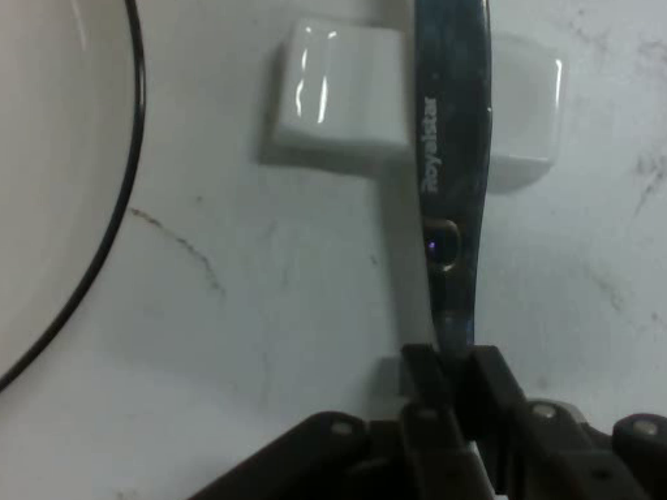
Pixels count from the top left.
Find the depth of the point at (41, 5). (in centimetres) 20.1
Find the depth of the point at (296, 391). (in centimetres) 20.1
Find the depth of the point at (529, 317). (in centimetres) 20.5
Find the depth of the point at (411, 224). (in centimetres) 20.5
Find the depth of the point at (235, 330). (in centimetres) 20.1
Find the depth of the point at (171, 280). (in centimetres) 20.1
Tell me how far into the scene the point at (665, 125) sits, measured from the camera. (in centimetres) 21.1
